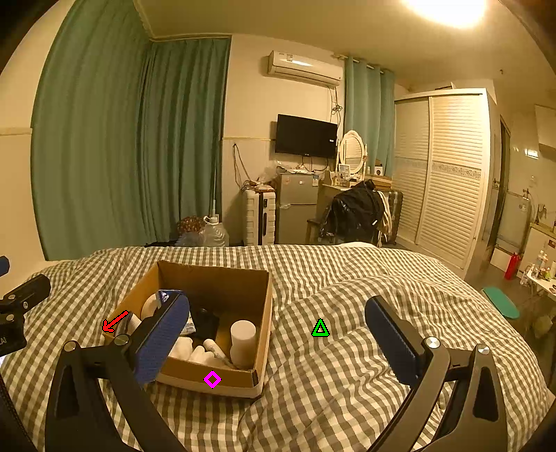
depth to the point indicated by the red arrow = 0.200 m
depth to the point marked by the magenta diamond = 0.197 m
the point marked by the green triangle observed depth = 0.326 m
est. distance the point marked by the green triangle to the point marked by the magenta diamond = 0.195 m
